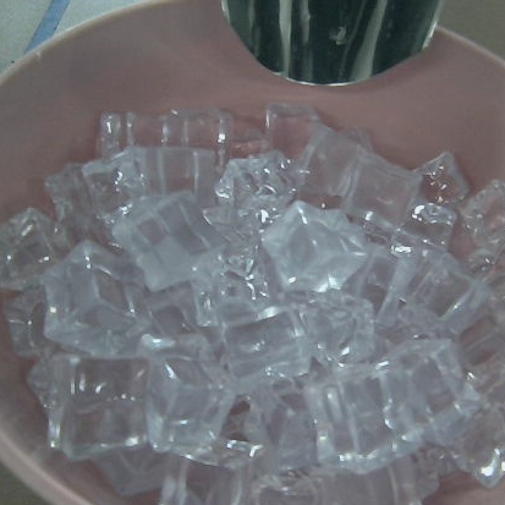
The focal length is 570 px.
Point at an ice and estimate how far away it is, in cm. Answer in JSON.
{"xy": [25, 245], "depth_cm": 16.6}
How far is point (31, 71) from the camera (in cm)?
17.8
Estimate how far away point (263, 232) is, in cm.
18.8
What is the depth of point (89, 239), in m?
0.18
